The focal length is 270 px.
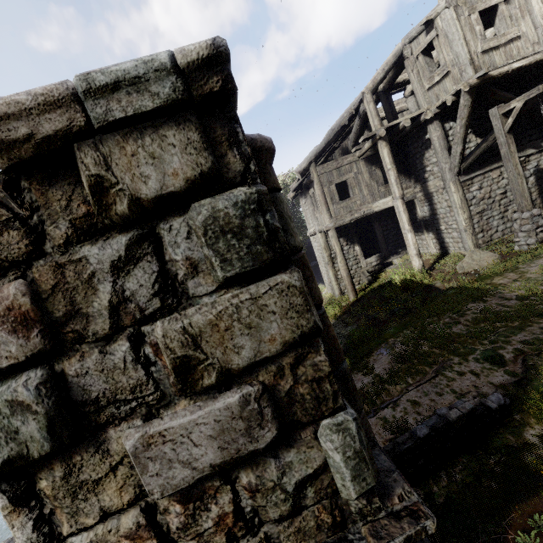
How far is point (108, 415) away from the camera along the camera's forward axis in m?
1.91

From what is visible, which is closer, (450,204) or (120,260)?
(120,260)

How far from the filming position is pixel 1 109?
1605 millimetres

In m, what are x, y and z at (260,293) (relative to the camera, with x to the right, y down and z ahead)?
(-0.08, 0.16, 1.96)

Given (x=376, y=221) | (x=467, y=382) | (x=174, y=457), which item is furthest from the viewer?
(x=376, y=221)

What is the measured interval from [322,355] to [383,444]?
3.99m

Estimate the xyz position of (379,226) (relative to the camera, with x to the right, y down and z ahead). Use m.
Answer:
(6.42, -2.64, 16.11)

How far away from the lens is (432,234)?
13719mm

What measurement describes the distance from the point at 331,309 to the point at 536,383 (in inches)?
367

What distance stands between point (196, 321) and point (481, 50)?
496 inches

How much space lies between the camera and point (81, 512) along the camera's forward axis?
1.91m

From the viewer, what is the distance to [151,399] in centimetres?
194

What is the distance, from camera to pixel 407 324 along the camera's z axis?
8.25m

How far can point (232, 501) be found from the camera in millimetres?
2055

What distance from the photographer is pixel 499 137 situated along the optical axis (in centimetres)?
898

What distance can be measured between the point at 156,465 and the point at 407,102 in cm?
1968

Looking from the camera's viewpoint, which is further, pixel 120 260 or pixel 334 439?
pixel 334 439

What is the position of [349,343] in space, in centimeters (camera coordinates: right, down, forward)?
(279, 255, 966)

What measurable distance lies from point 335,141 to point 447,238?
7.83 m

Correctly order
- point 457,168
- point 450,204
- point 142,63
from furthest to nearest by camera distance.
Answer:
point 450,204
point 457,168
point 142,63

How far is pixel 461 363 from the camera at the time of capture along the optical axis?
5.60 metres

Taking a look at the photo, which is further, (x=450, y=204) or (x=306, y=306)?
(x=450, y=204)

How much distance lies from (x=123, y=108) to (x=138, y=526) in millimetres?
2891
